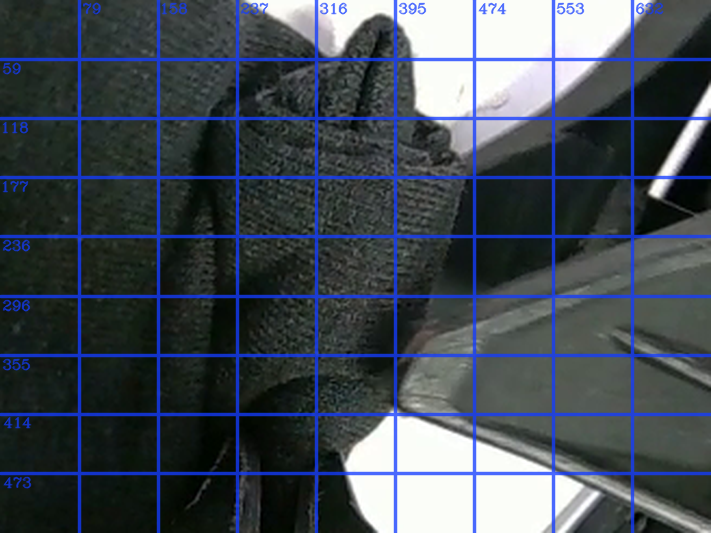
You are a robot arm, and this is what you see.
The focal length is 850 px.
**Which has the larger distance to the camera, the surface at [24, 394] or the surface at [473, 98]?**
the surface at [473, 98]

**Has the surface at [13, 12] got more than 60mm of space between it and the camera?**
yes

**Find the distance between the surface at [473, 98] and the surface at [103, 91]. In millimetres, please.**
about 104mm

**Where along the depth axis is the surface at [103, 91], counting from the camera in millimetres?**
about 114mm

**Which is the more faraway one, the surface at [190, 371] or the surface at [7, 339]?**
the surface at [190, 371]

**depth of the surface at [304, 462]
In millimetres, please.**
about 125mm

